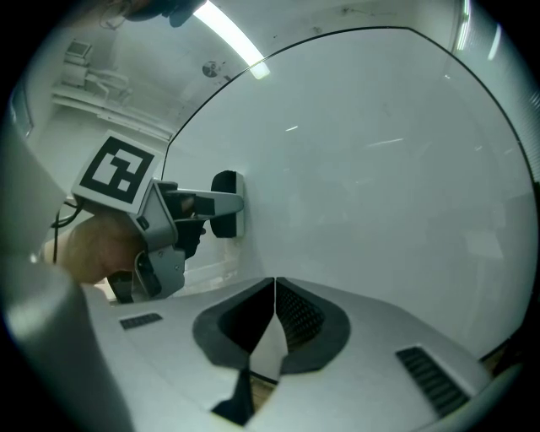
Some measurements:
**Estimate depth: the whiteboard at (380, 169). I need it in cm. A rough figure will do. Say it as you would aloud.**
Twelve centimetres.

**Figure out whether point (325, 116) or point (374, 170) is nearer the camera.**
Point (374, 170).

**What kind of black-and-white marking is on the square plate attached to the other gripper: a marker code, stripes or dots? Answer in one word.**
Code

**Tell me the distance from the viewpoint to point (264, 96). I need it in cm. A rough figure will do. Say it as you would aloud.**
Twenty-two centimetres.

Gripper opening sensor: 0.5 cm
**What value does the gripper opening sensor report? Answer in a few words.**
0.5 cm

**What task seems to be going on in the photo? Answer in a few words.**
Wiping a whiteboard

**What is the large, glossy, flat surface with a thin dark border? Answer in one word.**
Whiteboard

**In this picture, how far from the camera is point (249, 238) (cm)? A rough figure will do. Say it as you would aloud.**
Twenty centimetres.

